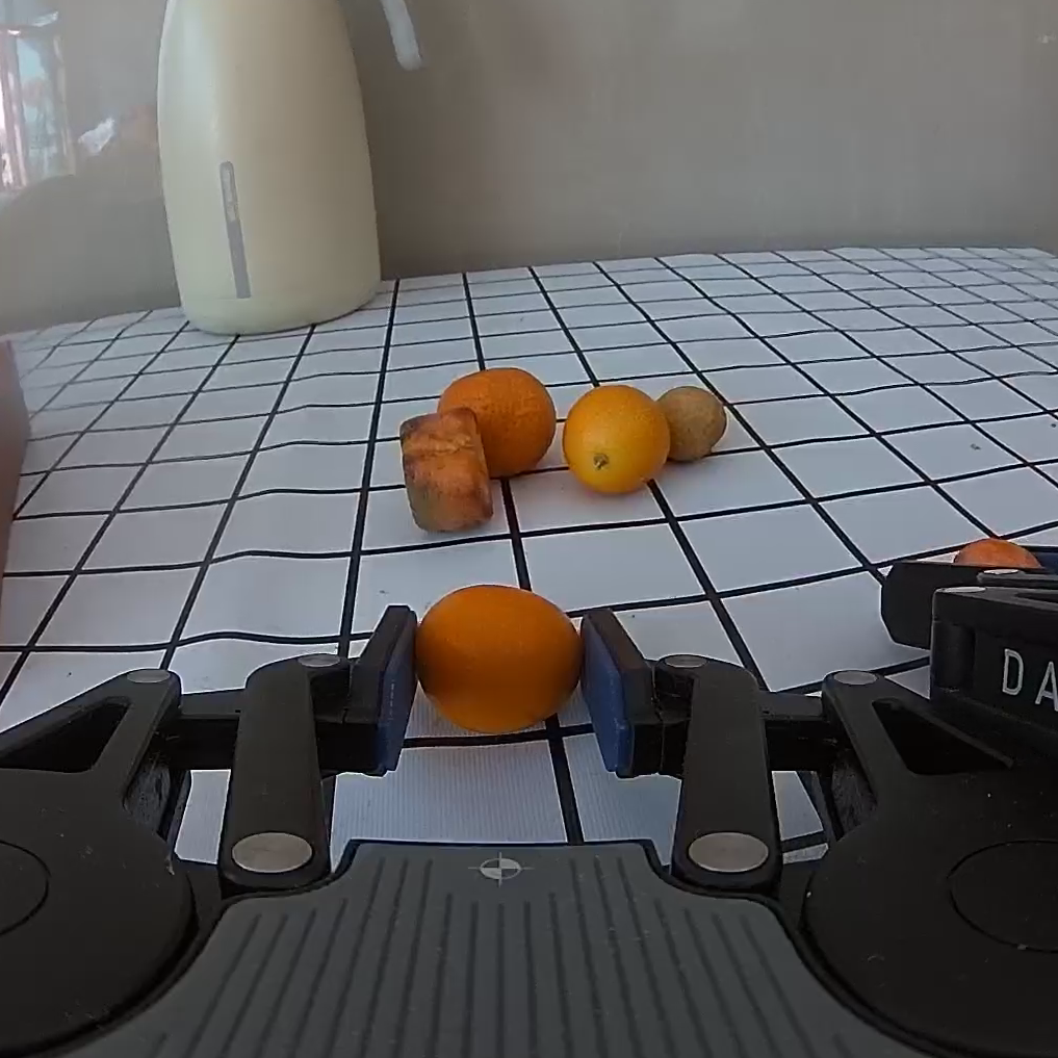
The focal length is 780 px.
distance from camera to the smaller fruit at (695, 414): 25.4 centimeters.
true distance the smaller fruit at (695, 414) to the round orange at (614, 429): 3.7 centimeters.
the round orange at (614, 429) range from camera: 23.4 centimeters.
estimated width of the round orange at (614, 429): 3.3 centimeters.
